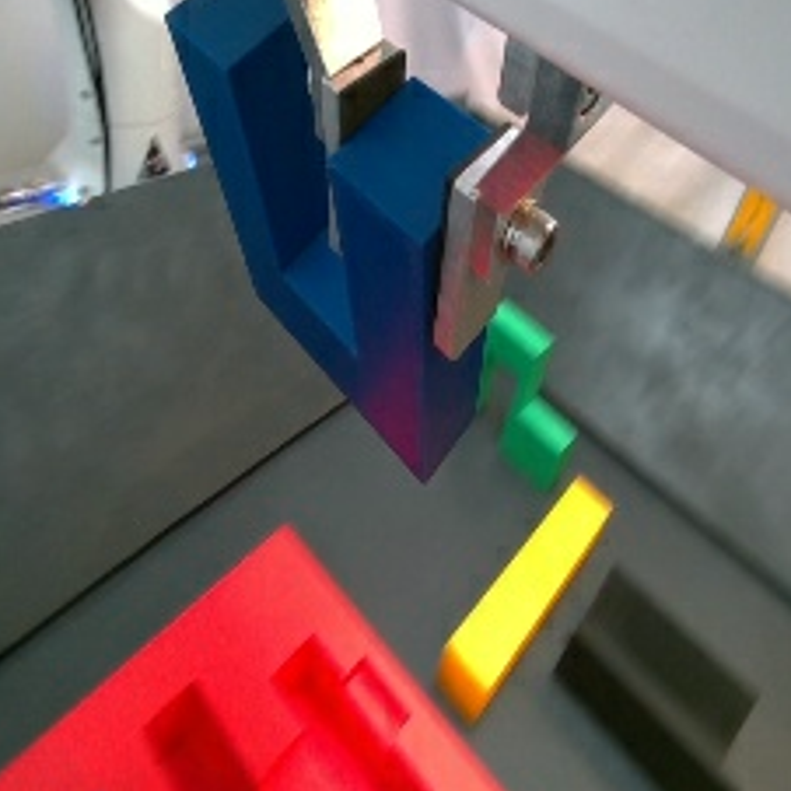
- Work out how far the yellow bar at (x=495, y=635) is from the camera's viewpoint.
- 40.1 centimeters
